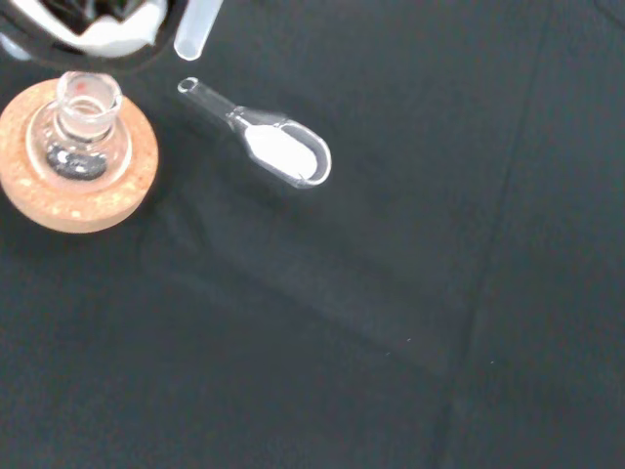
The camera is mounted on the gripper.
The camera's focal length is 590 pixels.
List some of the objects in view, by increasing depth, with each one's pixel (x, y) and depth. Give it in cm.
- small glass flask: [79, 142], 28.3 cm
- cork ring stand: [94, 207], 30.8 cm
- white powder: [272, 147], 38.2 cm
- translucent plastic tube: [287, 149], 38.4 cm

